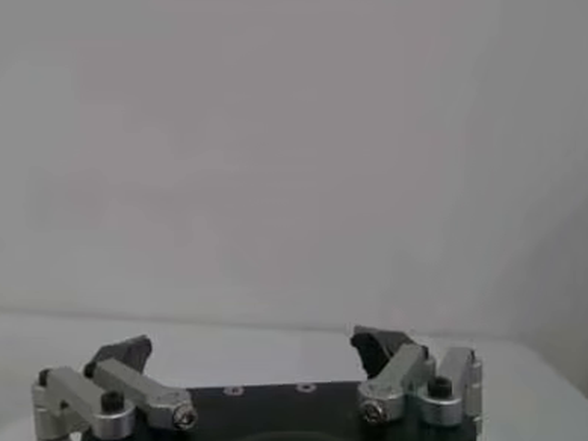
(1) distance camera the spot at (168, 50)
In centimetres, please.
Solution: 51.2 centimetres from the camera.
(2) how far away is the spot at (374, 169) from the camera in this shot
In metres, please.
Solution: 0.536 metres or so.
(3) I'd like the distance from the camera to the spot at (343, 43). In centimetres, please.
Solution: The depth is 51.0 centimetres.
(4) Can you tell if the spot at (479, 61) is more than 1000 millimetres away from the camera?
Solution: No
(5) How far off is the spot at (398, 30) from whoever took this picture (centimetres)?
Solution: The spot at (398, 30) sits about 50.8 centimetres away.
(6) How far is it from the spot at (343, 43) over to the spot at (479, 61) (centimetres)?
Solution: Around 13.2 centimetres, point to point.
